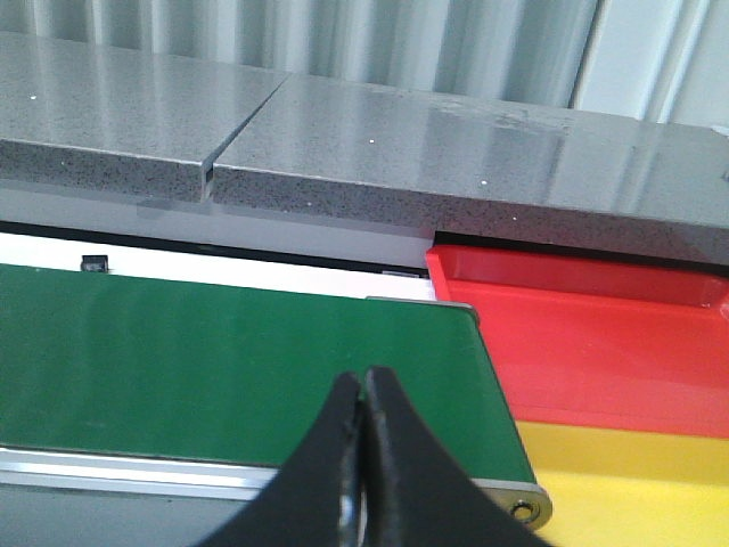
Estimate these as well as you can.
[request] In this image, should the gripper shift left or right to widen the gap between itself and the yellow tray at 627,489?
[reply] left
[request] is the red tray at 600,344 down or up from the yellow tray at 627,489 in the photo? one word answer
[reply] up
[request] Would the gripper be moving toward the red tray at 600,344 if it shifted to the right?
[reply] yes
